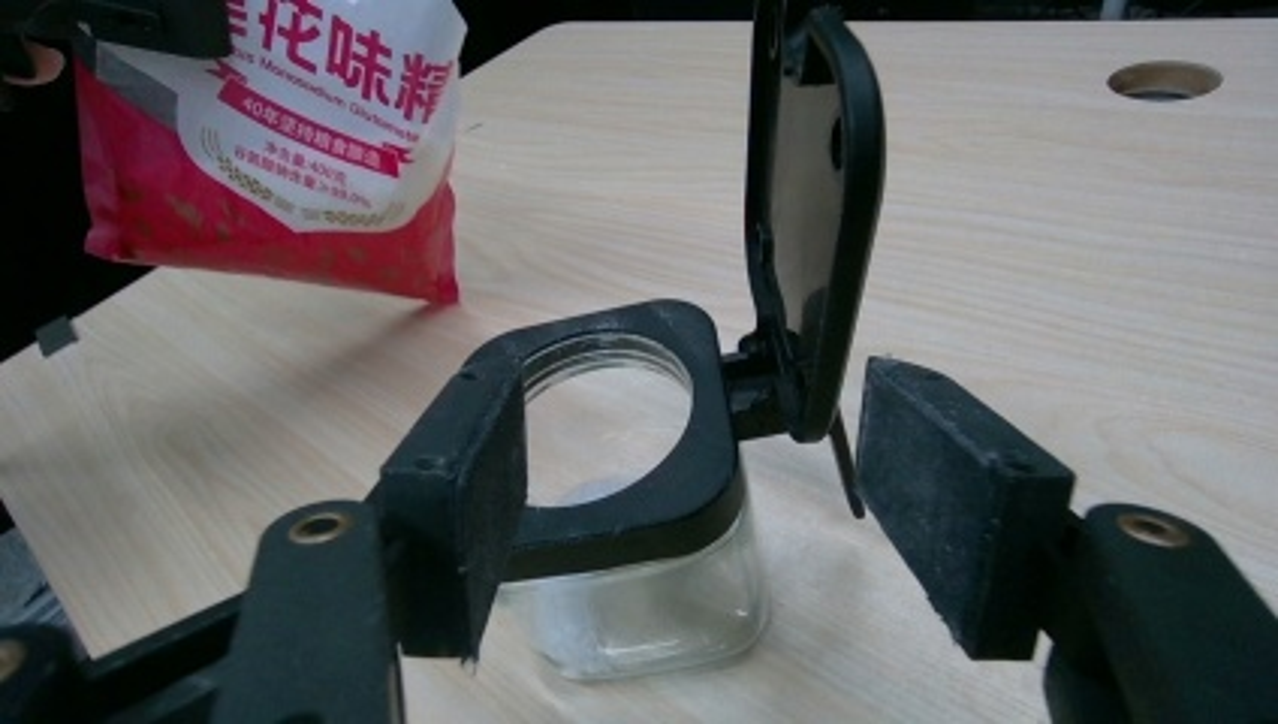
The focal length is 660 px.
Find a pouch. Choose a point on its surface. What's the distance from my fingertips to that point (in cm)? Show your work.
Where the fingertips would meet: pixel (689, 399), depth ≈ 11.2 cm
Pouch: pixel (284, 137), depth ≈ 24.5 cm
Ahead = object depth - fingertip depth = 24.5 - 11.2 = 13.3 cm
Right of the fingertips ≈ -14.2 cm
Down from the fingertips ≈ -9.1 cm
Distance = √(ahead² + right² + down²) = √(13.3² + (-14.2)² + (-9.1)²) = 21.5 cm
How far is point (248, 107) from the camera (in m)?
0.238
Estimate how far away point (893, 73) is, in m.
0.432
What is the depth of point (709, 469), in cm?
14.0
